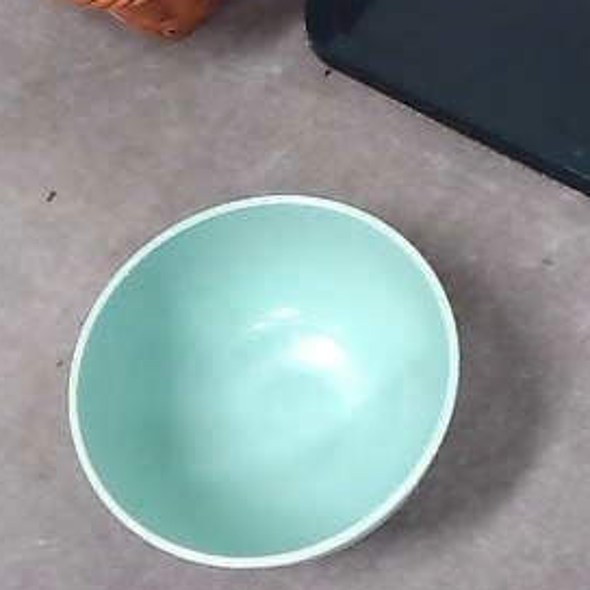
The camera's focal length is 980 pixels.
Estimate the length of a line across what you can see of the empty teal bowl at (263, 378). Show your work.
True size ≈ 11.3 cm
Edges: (70, 381), (456, 381)
Size in pixels = 456 - 70 = 386 px
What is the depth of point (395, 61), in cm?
37.6
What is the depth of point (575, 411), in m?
0.317
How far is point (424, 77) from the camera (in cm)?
37.0
